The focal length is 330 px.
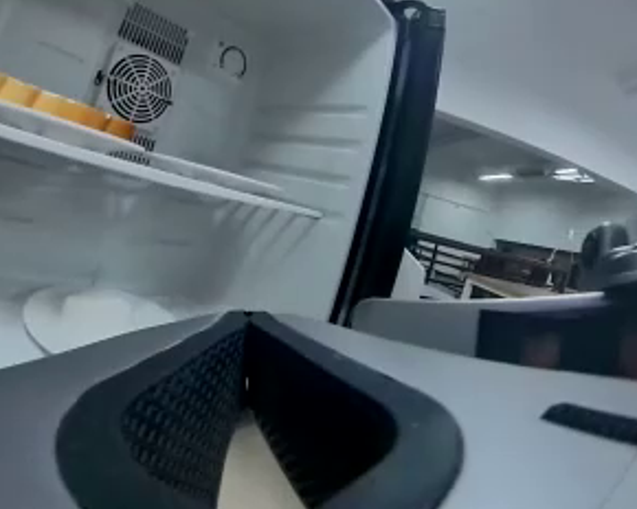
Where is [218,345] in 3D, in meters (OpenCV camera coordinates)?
(-0.028, 0.028, 0.097)

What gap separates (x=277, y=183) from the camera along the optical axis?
409 mm

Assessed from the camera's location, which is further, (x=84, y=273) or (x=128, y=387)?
(x=84, y=273)

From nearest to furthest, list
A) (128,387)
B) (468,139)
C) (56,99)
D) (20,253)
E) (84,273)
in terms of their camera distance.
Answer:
(128,387) < (56,99) < (20,253) < (84,273) < (468,139)

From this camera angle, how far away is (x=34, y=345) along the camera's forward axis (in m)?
0.22

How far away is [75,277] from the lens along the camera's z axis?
0.33m

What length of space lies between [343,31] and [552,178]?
203.07 inches

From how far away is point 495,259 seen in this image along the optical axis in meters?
3.74

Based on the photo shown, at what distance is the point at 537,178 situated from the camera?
437.3 centimetres

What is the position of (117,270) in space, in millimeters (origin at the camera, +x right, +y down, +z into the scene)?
(-241, 32, 369)

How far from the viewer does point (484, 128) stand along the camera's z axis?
3.10 metres

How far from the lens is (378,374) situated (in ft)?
0.28

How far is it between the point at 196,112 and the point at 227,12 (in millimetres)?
141

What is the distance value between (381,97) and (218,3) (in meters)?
0.23

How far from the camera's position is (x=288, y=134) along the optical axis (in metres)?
0.40

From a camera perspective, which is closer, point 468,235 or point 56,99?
point 56,99

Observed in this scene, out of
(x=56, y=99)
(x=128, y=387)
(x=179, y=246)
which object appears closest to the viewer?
(x=128, y=387)

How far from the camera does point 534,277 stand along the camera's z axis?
371.9 cm

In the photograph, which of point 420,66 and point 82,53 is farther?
point 420,66

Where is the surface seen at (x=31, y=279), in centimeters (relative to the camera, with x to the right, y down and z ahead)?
(-30.2, 4.8, 28.8)

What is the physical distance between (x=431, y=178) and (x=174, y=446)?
16.075 feet

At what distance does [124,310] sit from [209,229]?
6.70 inches

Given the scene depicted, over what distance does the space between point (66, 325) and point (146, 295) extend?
143 mm
